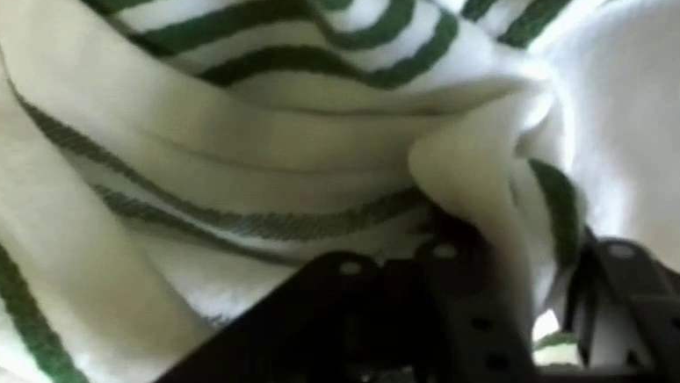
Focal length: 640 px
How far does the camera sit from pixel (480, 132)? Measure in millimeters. 130 mm
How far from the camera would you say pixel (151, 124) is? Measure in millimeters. 139 mm
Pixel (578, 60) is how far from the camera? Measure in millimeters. 143 mm
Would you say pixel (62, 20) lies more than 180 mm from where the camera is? Nope
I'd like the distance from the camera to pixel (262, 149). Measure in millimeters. 141 mm
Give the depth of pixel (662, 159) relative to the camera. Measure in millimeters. 148 mm
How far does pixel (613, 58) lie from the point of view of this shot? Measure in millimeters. 142 mm
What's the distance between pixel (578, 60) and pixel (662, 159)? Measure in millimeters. 32 mm
